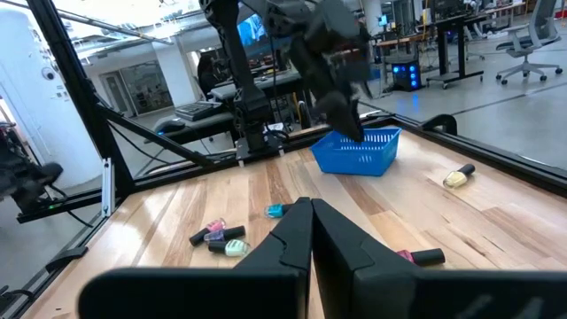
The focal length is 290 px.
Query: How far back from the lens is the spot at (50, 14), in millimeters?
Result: 597 millimeters
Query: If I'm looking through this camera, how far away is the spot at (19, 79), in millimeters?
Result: 3234 millimeters
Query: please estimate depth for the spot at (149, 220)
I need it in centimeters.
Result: 56.8 centimeters
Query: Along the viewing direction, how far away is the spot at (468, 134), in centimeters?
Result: 266.7 centimeters
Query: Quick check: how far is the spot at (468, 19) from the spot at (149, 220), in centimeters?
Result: 449.5 centimeters
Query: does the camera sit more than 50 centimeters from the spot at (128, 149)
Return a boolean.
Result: true
